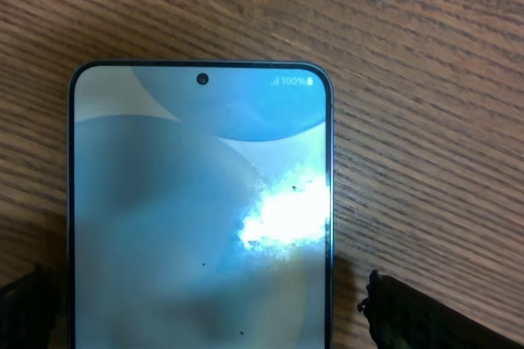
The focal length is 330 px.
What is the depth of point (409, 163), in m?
0.110
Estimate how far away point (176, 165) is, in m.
0.088
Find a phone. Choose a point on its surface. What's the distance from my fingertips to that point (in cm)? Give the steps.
Where the fingertips would meet: at (210, 288), depth ≈ 9.5 cm
Phone: at (200, 135), depth ≈ 8.8 cm
Forward = object depth − fingertip depth = 8.8 − 9.5 = -0.7 cm
Right of the fingertips ≈ -0.3 cm
Down from the fingertips ≈ -4.4 cm
Distance = √(forward² + right² + down²) = √((-0.7)² + (-0.3)² + (-4.4)²) = 4.5 cm
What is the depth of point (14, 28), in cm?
10.0
